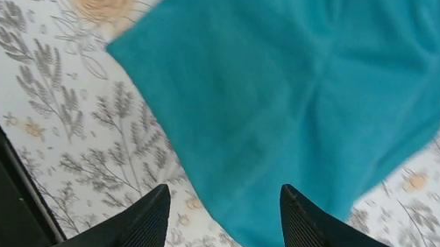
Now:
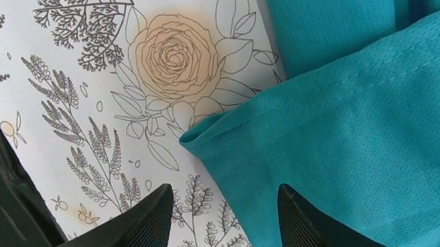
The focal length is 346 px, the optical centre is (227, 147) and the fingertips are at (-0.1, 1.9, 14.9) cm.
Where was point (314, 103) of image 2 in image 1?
[192, 7]
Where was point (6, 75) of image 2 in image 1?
out of view
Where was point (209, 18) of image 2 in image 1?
out of view
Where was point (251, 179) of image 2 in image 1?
[161, 80]
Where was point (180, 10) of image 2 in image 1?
out of view
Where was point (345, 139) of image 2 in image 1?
[215, 32]
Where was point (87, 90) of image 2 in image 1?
[32, 16]
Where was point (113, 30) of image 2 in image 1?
out of view
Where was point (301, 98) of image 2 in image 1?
[183, 4]
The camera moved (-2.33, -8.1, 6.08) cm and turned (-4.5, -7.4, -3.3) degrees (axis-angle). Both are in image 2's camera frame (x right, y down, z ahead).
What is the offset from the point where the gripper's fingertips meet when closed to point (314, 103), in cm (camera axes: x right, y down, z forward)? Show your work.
In image 1: (192, 7)
Lens distortion: small
Corrected for the turn = (192, 7) rotated by (4.5, 7.4, 3.3) degrees = (246, -26)
Disparity in y = -26 - 103 = -129 px
Pixels from centre = -26 - 147 = -173 px
Depth = (focal length × move down - pixels from centre × move ahead) / disparity = (346 × (-8.1) - (-173) × 6.08) / (-129) = (-2802.6 - (-1051.84)) / (-129) = -1750.76 / (-129) = 13.6 cm
Right of the camera = (x - centre x) × depth / focal length = (314 - 227) × 13.6 / 346 = 3.4 cm
Down from the camera = (y - centre y) × depth / focal length = (103 - 147) × 13.6 / 346 = -1.7 cm
Offset = (right, down, depth) - fingertips = (3.4, -1.7, 13.6) - (-0.1, 1.9, 14.9) = (3.5, -3.6, -1.3) cm
Between the fingers? no
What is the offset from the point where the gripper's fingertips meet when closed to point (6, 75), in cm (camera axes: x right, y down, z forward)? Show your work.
In image 1: out of view, so can't triangulate
Estimated depth ≈ 17.0 cm
Right of the camera ≈ -11.0 cm
Down from the camera ≈ -3.6 cm
Offset = (right, down, depth) - fingertips = (-11.0, -3.6, 17.0) - (-0.1, 1.9, 14.9) = (-10.9, -5.5, 2.1) cm
Between the fingers? no
